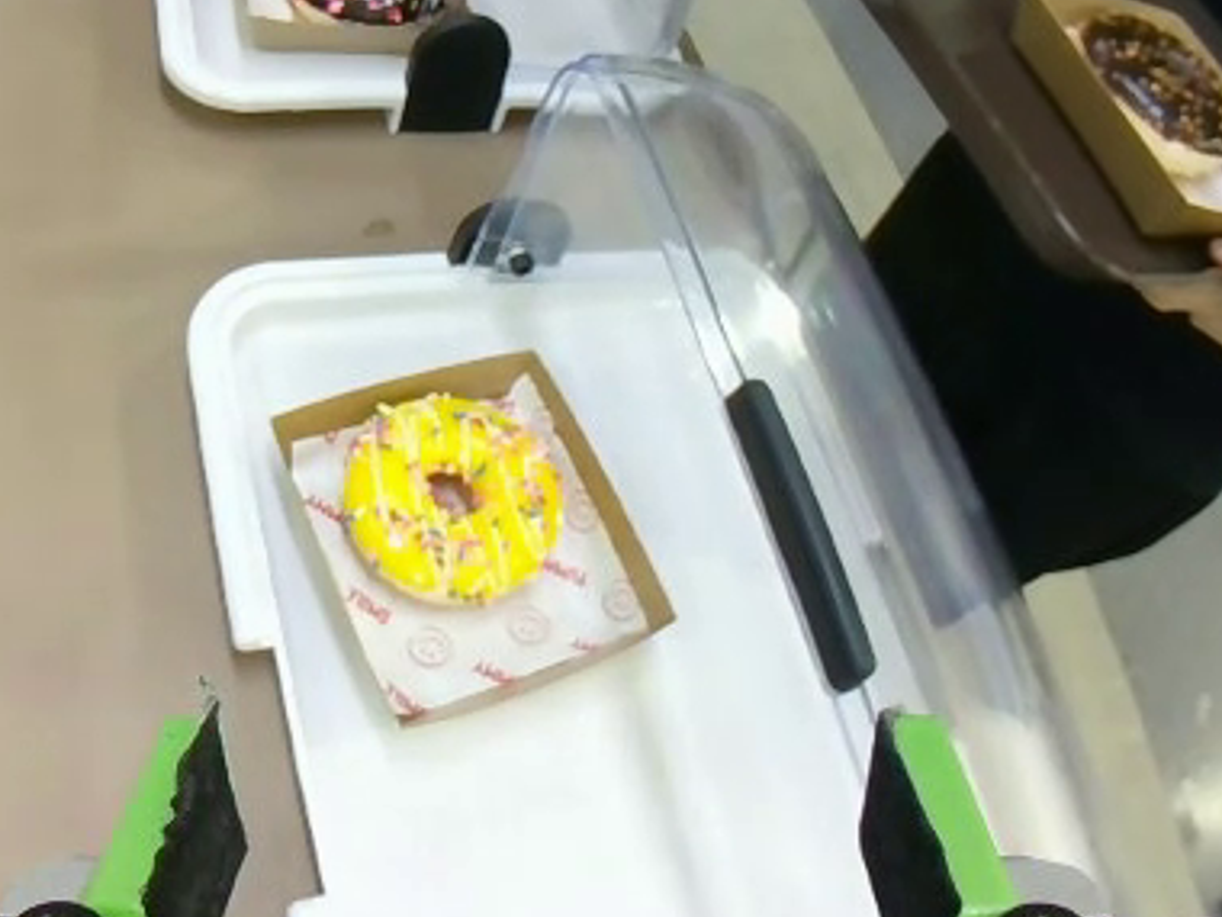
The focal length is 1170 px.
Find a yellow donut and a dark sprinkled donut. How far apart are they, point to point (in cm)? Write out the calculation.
Yellow donut: at (448, 481), depth ≈ 48.6 cm
Dark sprinkled donut: at (1143, 62), depth ≈ 41.9 cm
Gap across the image ≈ 33.5 cm
Depth gap = 48.6 - 41.9 = 6.7 cm
Total distance = √(gap across the image² + depth gap²) = √(33.5² + 6.7²) = 34.2 cm
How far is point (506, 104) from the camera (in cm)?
63.5
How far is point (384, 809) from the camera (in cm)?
43.2
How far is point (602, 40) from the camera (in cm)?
69.1
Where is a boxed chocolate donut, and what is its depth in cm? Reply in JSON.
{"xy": [1191, 159], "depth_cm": 39.6}
